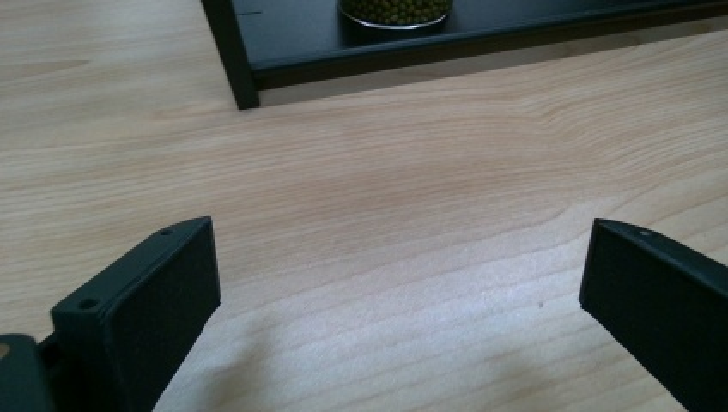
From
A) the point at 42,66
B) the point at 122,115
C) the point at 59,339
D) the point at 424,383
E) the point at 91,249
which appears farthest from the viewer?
the point at 42,66

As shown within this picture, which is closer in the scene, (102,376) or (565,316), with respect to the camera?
(102,376)

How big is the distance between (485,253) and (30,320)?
0.477 ft

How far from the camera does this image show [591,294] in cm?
8.6

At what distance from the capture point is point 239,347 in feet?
0.357

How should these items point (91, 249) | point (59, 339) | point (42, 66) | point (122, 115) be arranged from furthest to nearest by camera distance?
point (42, 66), point (122, 115), point (91, 249), point (59, 339)

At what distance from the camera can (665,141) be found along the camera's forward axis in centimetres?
16.0

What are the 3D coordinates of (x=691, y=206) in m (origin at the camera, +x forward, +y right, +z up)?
(0.140, 0.124, 0.000)

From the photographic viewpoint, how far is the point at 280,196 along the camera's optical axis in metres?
0.141

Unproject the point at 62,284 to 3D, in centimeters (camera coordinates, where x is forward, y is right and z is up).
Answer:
(12.0, -9.8, -2.5)

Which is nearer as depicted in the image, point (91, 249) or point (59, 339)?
point (59, 339)

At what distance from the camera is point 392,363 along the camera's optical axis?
107mm

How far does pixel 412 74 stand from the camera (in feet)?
0.610

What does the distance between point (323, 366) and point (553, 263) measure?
0.082 metres

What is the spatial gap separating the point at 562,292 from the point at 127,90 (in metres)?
0.204

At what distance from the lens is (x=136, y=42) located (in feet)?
0.662

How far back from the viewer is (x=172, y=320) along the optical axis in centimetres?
6.9

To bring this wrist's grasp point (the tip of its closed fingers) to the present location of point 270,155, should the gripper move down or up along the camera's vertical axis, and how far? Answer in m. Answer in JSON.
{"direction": "up", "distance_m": 0.028}

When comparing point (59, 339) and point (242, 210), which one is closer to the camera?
point (59, 339)

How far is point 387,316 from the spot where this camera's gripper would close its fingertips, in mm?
27

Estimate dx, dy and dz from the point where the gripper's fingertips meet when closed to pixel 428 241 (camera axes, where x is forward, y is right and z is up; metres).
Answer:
(0.017, 0.013, -0.005)

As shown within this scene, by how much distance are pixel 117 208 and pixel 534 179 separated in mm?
160

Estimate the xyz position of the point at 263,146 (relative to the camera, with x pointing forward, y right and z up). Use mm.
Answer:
(156, -42, 25)

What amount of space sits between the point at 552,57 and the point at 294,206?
0.520 ft

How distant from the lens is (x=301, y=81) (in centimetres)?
18.2

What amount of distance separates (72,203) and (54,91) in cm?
7.7

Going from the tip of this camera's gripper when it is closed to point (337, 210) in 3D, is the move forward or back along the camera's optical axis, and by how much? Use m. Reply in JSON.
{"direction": "forward", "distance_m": 0.024}
